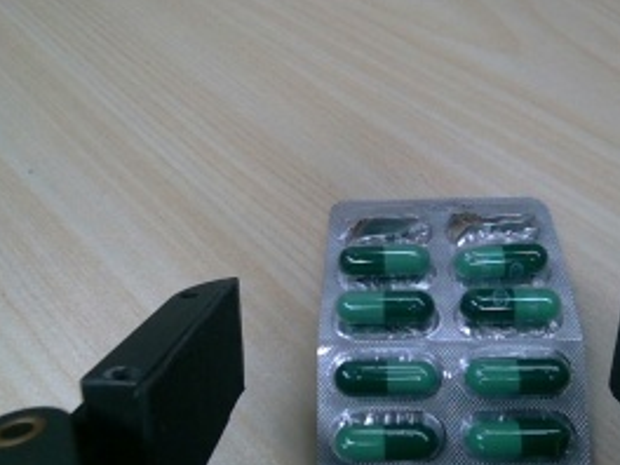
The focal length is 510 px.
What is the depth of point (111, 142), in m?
0.151
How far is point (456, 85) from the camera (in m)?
0.155
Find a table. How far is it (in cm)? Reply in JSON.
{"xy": [57, 130], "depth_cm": 15.4}
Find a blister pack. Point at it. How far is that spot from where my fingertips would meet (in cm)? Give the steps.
Where the fingertips would meet: at (417, 299), depth ~ 11.2 cm
Blister pack: at (452, 369), depth ~ 10.9 cm
Forward = object depth - fingertip depth = 10.9 - 11.2 = -0.3 cm
Right of the fingertips ~ 0.7 cm
Down from the fingertips ~ 1.5 cm
Distance = sqrt(forward**2 + right**2 + down**2) = sqrt((-0.3)**2 + 0.7**2 + 1.5**2) = 1.7 cm
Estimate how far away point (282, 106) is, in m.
0.154
